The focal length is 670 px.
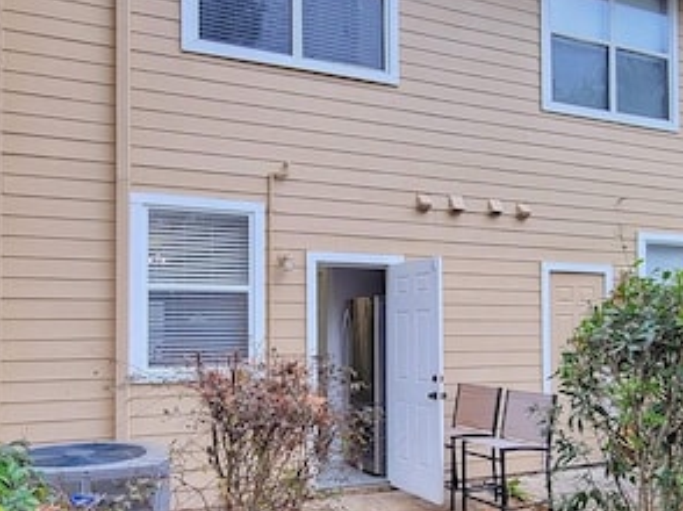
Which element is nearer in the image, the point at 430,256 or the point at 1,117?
the point at 1,117

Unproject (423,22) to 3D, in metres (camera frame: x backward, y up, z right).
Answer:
(-6.82, 2.31, 0.82)

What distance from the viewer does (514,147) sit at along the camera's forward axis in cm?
719

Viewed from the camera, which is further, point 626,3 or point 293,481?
point 626,3

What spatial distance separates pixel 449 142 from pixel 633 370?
460cm

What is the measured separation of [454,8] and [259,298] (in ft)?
11.9

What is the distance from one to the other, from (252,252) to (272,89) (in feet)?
4.84

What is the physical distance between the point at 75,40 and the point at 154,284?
6.62 ft

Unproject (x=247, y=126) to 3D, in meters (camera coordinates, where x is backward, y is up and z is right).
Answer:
(-5.93, 1.12, -0.83)

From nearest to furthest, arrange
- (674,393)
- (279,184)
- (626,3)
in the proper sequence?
(674,393)
(279,184)
(626,3)

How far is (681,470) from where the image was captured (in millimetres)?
2417

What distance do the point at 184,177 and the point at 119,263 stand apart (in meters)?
0.92

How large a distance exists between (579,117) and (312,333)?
13.1ft

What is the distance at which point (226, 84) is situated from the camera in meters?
5.88

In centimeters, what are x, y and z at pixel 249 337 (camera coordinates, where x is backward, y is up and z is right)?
(-581, -73, -81)

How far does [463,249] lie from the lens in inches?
269

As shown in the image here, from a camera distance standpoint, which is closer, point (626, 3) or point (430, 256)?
point (430, 256)

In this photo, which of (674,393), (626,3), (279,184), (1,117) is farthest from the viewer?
(626,3)

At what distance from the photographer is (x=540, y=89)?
7385 millimetres

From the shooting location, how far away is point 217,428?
2.57 meters

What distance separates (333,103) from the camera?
20.7ft

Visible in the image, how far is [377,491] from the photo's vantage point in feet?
20.8

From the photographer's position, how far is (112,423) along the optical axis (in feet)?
17.0
